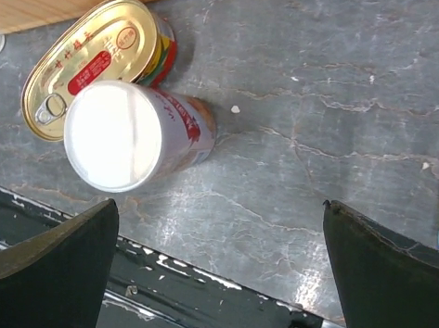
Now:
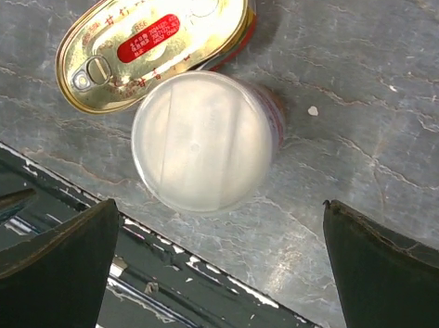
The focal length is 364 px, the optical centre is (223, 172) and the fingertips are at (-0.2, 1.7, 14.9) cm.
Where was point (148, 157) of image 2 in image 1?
[81, 163]
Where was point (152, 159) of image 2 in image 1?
[85, 165]
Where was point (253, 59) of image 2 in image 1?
[181, 76]
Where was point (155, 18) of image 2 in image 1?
[92, 56]
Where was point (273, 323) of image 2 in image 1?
[240, 305]
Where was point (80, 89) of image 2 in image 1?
[43, 123]
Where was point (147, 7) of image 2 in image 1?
[84, 49]
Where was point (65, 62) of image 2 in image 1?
[29, 103]
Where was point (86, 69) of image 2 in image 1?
[46, 105]
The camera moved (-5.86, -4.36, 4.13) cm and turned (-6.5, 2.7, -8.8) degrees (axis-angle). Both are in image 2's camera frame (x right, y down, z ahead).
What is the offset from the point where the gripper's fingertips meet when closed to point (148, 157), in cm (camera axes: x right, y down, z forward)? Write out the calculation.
In image 1: (81, 163)
Lens distortion: small
With the camera's turn undone = (81, 163) rotated by (6.5, -2.7, 8.8) degrees = (65, 97)
Parallax in x = 65 - 148 = -83 px
Pixels from centre = 65 - 223 = -158 px
Depth = (focal length * move right - pixels from centre * move ahead) / parallax = (364 * (-5.86) - (-158) * 4.13) / (-83) = (-2133.04 - (-652.54)) / (-83) = -1480.5 / (-83) = 17.8 cm
Right of the camera = (x - centre x) * depth / focal length = (148 - 223) * 17.8 / 364 = -3.7 cm
Down from the camera = (y - centre y) * depth / focal length = (157 - 172) * 17.8 / 364 = -0.7 cm
From the fingertips = (right, down, depth) - fingertips = (-3.7, -0.7, 17.8) - (-0.2, 1.7, 14.9) = (-3.5, -2.4, 2.9) cm
Between the fingers? no
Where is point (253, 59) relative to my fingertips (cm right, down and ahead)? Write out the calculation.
In image 1: (181, 76)
Lens distortion: small
With the camera's turn undone = (181, 76) rotated by (6.5, -2.7, 8.8) degrees = (181, 23)
Parallax in x = 181 - 253 = -72 px
Pixels from centre = 181 - 223 = -42 px
Depth = (focal length * move right - pixels from centre * move ahead) / parallax = (364 * (-5.86) - (-42) * 4.13) / (-72) = (-2133.04 - (-173.46)) / (-72) = -1959.58 / (-72) = 27.2 cm
Right of the camera = (x - centre x) * depth / focal length = (253 - 223) * 27.2 / 364 = 2.2 cm
Down from the camera = (y - centre y) * depth / focal length = (59 - 172) * 27.2 / 364 = -8.4 cm
From the fingertips = (right, down, depth) - fingertips = (2.2, -8.4, 27.2) - (-0.2, 1.7, 14.9) = (2.4, -10.1, 12.3) cm
Between the fingers? no
